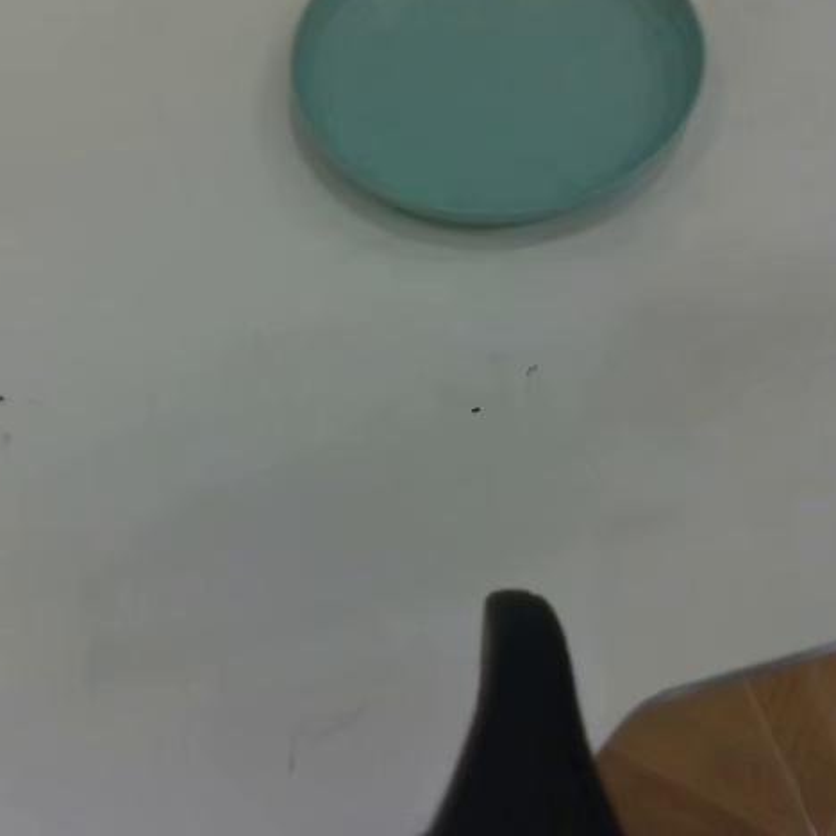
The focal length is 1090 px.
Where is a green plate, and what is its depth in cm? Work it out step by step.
Pixel: (492, 102)
Opposite edges: (295, 101), (693, 101)
Span in the image = 693 − 295 = 398 px
Real span ≈ 18.8 cm
Depth = focal length × real span / span in the image = 1090 × 18.8 / 398 = 51.5 cm
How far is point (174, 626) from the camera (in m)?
0.435
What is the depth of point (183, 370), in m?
0.489
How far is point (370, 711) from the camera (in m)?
0.414
